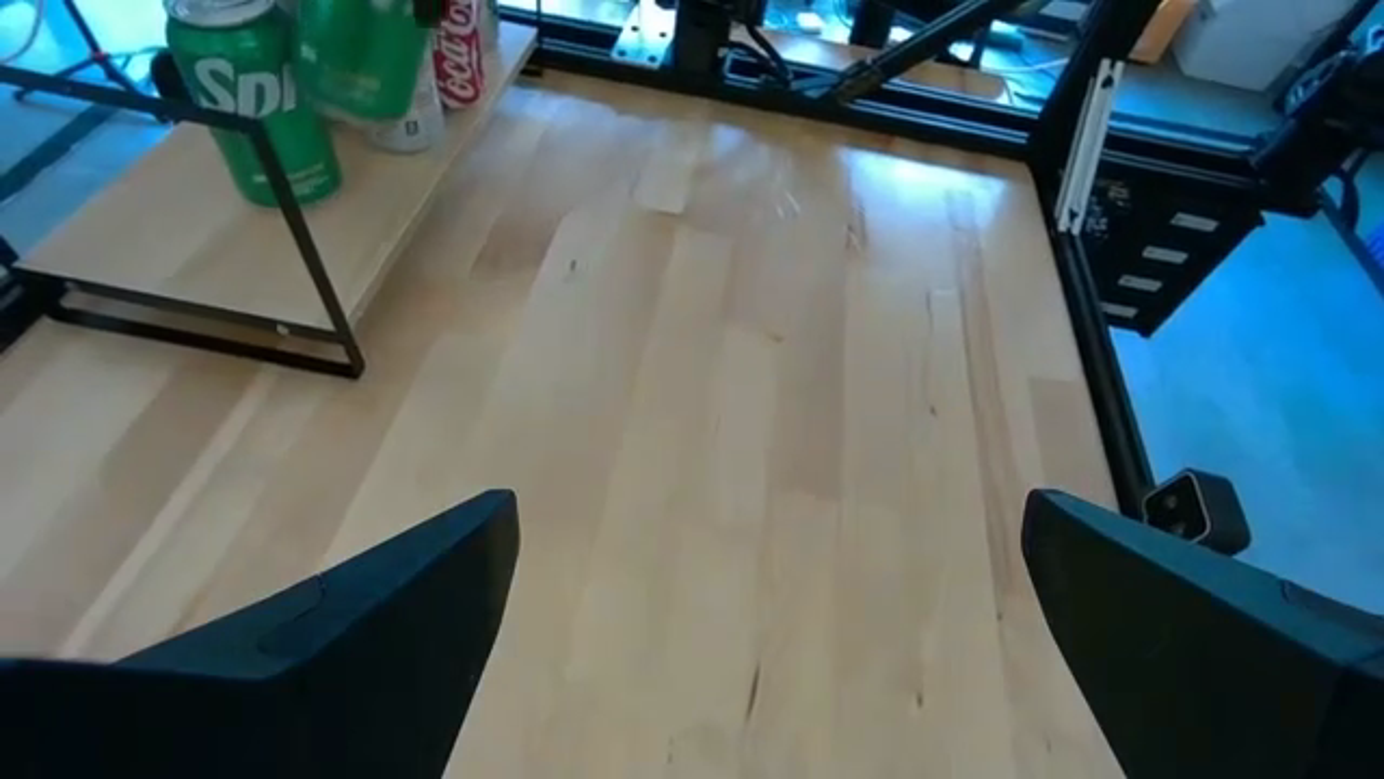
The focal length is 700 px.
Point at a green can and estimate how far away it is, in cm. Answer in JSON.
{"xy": [362, 40], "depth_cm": 38.7}
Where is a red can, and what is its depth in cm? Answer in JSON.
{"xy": [459, 63], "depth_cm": 53.5}
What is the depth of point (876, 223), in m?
0.615
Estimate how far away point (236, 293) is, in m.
0.419
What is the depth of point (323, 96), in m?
0.401
